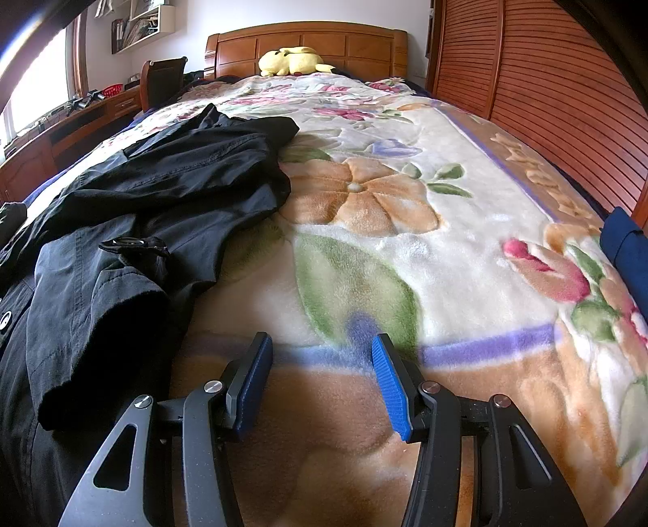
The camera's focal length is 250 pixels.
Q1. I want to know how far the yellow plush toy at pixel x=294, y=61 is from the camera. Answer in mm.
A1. 1094 mm

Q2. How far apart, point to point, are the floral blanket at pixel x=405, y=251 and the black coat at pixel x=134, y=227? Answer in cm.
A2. 22.3 cm

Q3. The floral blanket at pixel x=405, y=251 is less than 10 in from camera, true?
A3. yes

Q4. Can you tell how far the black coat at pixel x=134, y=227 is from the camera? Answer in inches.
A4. 6.6 in

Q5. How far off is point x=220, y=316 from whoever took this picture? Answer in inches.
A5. 5.2 in

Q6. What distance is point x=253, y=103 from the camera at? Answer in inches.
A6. 27.7 in

